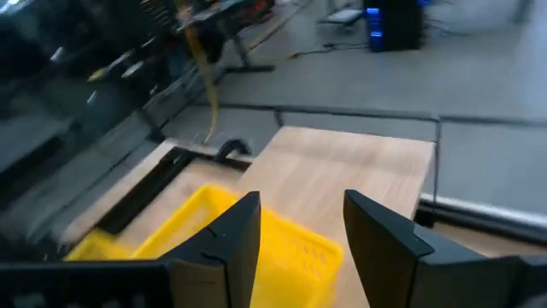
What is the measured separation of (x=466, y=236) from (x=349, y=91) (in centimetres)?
221.5

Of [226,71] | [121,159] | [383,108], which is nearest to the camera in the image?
[383,108]

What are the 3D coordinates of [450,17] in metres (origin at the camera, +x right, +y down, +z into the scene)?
(1.749, -1.421, 2.827)

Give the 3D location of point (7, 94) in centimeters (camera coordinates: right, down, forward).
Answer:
(-267.0, -59.6, 268.3)

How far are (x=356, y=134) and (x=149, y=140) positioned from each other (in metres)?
3.030

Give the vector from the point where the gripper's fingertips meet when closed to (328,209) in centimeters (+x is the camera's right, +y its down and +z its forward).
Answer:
(3.5, 3.2, 15.6)

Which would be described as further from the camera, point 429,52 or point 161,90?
point 161,90

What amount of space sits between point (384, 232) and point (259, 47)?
169.03 inches

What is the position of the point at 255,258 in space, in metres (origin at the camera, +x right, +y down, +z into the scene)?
(-0.008, 0.034, 0.091)

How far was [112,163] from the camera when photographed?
9.254 ft

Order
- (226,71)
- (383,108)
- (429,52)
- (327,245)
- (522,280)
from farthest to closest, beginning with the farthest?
(226,71), (429,52), (383,108), (327,245), (522,280)

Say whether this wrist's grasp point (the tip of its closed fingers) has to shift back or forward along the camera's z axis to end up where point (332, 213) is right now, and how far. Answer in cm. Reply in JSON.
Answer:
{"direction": "forward", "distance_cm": 15.2}

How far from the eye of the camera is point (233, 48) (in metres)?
3.858

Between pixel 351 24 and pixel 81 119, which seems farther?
pixel 351 24

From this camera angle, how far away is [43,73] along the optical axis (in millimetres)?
2806

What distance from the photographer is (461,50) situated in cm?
232.0

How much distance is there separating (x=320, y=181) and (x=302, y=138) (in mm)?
85

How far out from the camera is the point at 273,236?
22.6 centimetres

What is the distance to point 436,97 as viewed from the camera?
1.971 meters

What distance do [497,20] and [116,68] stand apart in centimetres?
340.0

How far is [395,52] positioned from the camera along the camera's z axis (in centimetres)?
267.1

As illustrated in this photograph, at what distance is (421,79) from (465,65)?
0.336m

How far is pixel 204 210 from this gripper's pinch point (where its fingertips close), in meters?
0.175

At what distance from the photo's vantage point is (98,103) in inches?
124.93

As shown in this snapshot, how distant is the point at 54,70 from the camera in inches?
112.22

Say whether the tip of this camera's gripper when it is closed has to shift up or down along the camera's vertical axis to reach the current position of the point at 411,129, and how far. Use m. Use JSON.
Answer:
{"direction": "up", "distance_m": 0.190}

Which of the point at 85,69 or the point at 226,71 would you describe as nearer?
the point at 85,69
